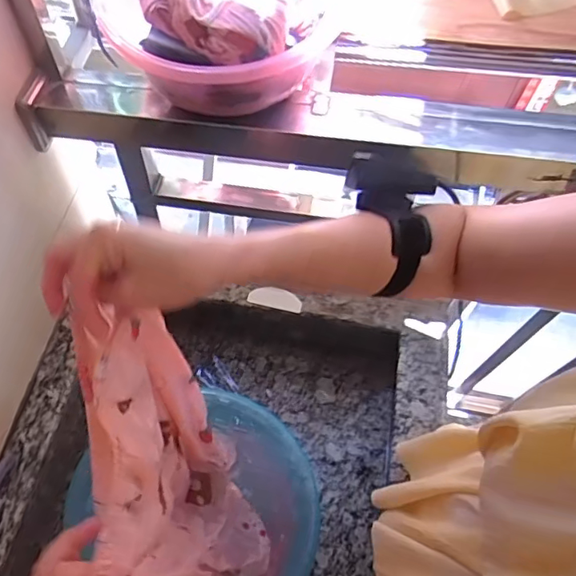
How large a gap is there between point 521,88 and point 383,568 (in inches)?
23.54

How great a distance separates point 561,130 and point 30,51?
0.615 meters

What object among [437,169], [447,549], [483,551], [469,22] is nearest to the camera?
[483,551]

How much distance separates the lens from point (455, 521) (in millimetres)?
470

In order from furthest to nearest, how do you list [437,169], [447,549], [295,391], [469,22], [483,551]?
1. [295,391]
2. [469,22]
3. [437,169]
4. [447,549]
5. [483,551]

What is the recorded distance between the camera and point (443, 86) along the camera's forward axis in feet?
2.316

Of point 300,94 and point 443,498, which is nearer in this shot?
point 443,498

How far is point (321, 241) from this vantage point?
40.2 centimetres

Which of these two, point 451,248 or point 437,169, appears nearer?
point 451,248

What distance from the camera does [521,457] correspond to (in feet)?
1.074

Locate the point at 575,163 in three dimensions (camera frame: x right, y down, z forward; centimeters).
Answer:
(30.3, -13.2, 60.0)

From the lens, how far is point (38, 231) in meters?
0.700

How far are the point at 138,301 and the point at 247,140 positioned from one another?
1.098 ft

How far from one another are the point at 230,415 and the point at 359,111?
464mm

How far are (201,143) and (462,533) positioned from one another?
502 mm

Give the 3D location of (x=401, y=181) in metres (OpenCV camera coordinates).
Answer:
(0.091, -0.087, 0.445)

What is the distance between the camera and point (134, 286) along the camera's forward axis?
0.338 meters

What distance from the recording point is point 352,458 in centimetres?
86.7

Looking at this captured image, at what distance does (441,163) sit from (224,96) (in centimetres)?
25.3

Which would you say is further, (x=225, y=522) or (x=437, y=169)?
(x=225, y=522)

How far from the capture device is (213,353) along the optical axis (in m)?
0.952

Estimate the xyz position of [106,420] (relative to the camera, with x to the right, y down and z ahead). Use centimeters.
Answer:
(-13.7, 10.0, 36.5)

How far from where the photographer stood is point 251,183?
850 millimetres
